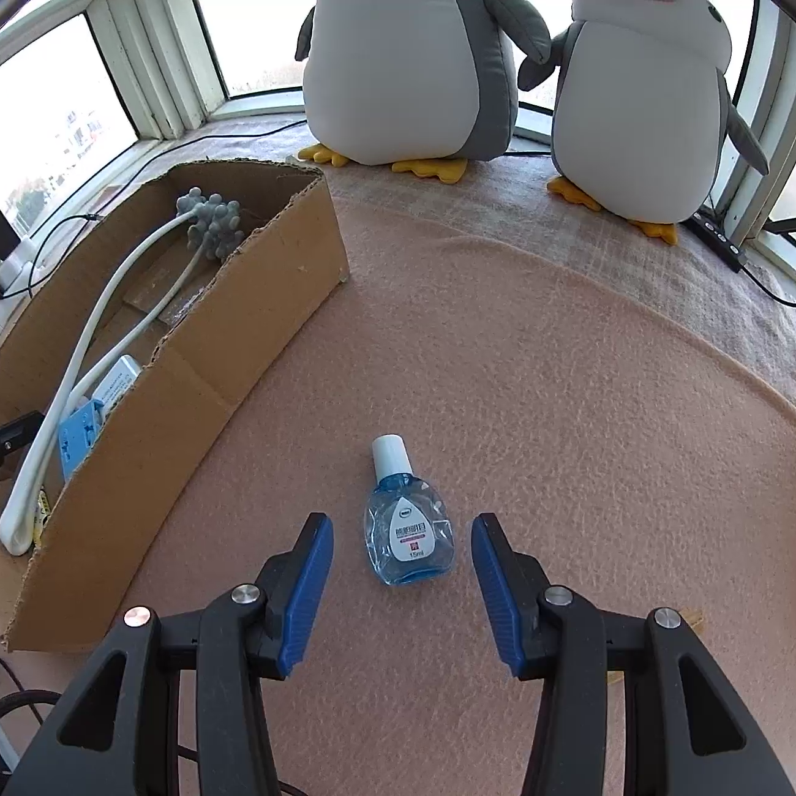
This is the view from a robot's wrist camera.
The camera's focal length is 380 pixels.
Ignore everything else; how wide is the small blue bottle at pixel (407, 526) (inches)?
1.1 inches
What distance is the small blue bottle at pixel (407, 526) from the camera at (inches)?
5.0 inches
